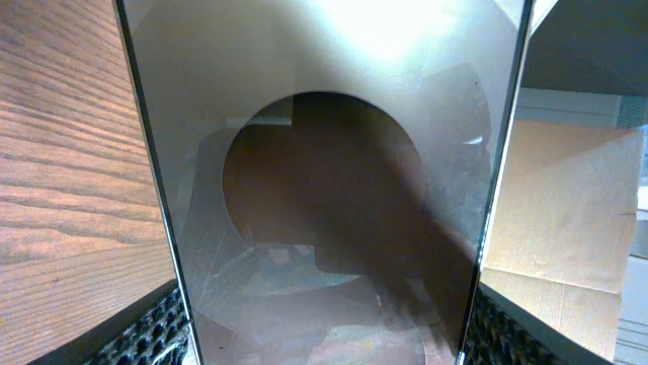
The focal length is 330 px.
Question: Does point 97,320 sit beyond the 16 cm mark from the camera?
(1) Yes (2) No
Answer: 1

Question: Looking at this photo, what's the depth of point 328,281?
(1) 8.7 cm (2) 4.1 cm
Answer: 1

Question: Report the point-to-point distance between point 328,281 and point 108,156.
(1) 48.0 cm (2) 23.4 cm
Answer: 2

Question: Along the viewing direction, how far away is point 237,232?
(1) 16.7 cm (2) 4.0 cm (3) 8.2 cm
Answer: 3

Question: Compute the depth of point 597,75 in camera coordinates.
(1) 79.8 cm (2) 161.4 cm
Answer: 1

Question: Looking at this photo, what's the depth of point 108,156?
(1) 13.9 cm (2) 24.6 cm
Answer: 2

